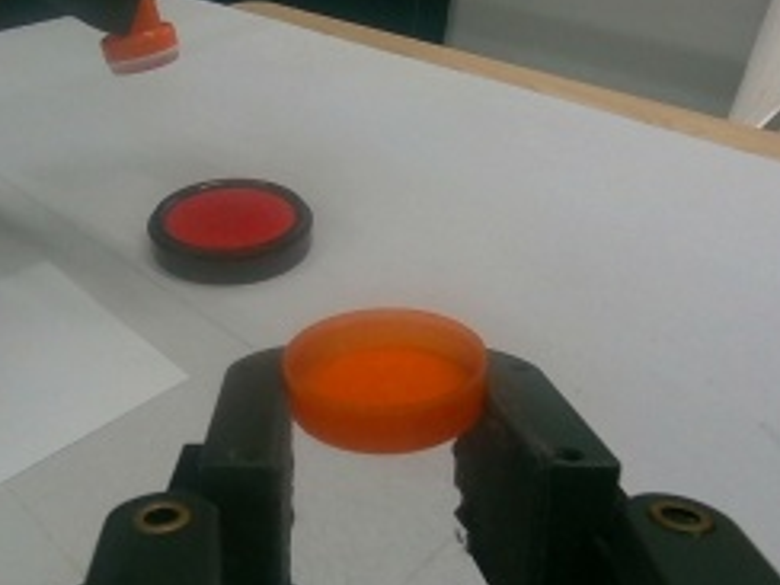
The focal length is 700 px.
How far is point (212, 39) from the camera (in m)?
0.524
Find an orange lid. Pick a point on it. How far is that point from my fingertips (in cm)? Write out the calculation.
Where the fingertips would meet: at (369, 419), depth ≈ 11.2 cm
Orange lid: at (385, 366), depth ≈ 10.7 cm
Ahead = object depth − fingertip depth = 10.7 − 11.2 = -0.5 cm
Right of the fingertips ≈ 0.2 cm
Down from the fingertips ≈ -0.9 cm
Distance = √(ahead² + right² + down²) = √((-0.5)² + 0.2² + (-0.9)²) = 1.0 cm
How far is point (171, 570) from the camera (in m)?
0.063
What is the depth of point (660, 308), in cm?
26.1
